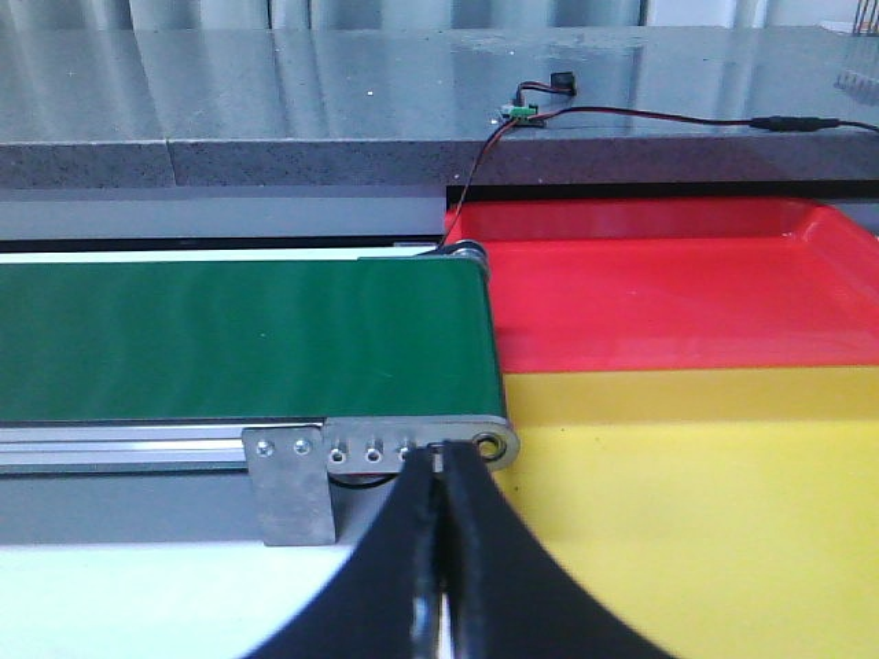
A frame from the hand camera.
Input: Horizontally, is the gripper on the left of the yellow tray at <687, 481>? True or false?
Output: True
Input: Does going left move the gripper toward the red tray at <659, 282>? True or false?
Output: False
Input: Would the fingertips overshoot the level of the yellow tray at <687, 481> were the gripper moved 290 millimetres forward along its axis? True or false?
Output: True
Input: So to get the red tray at <659, 282> to the yellow tray at <687, 481>, are we moving it closer to the camera or farther from the camera?
Output: Closer
Input: Against the yellow tray at <687, 481>, is the red tray at <659, 282> down or up in the picture?
Output: Up
